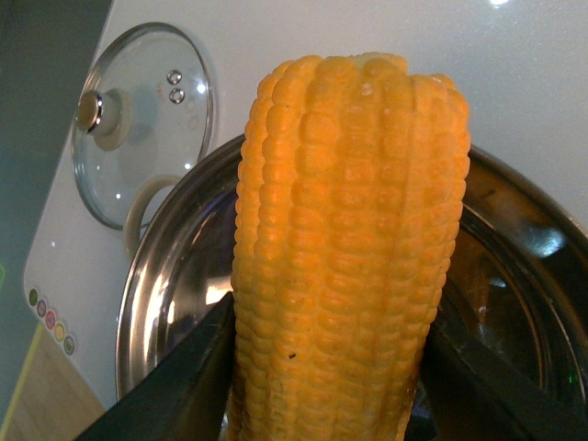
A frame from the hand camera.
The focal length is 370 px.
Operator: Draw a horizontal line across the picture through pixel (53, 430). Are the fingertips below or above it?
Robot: above
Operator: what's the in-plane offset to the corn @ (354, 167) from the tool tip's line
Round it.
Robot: 0 cm right; 4 cm up
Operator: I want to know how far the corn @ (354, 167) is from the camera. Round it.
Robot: 7 cm
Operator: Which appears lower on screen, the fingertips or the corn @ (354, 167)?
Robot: the fingertips
